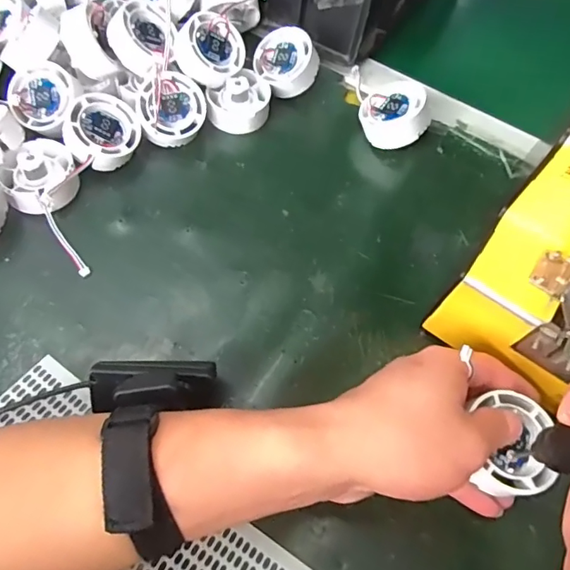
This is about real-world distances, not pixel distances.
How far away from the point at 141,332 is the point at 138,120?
0.171 metres

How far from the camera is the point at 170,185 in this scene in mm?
388

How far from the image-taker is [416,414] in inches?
9.34

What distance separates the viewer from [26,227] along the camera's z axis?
35.9cm

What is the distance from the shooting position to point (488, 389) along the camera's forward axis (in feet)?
0.957

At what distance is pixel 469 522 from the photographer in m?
0.298

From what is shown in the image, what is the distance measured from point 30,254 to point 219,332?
0.151 m

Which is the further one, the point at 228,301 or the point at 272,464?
the point at 228,301

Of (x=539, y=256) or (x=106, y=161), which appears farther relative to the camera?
(x=106, y=161)

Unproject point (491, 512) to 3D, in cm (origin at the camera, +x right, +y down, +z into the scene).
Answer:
(11.6, 12.7, 29.2)

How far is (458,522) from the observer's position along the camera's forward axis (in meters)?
0.297

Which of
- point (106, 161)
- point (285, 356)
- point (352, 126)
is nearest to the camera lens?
point (285, 356)

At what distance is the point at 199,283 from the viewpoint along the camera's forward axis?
34.9 centimetres

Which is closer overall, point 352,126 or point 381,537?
point 381,537

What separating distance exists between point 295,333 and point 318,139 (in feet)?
0.626

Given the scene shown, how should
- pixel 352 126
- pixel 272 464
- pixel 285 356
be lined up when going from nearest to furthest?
pixel 272 464 → pixel 285 356 → pixel 352 126

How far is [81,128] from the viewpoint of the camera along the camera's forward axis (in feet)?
1.169

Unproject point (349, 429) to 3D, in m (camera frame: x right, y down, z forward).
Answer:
(0.029, 0.066, 0.232)

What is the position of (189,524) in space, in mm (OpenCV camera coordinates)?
(-44, 109, 232)

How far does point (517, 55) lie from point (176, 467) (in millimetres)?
677

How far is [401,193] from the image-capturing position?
405 mm

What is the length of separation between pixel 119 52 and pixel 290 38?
0.145m

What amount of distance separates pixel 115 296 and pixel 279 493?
0.180 meters
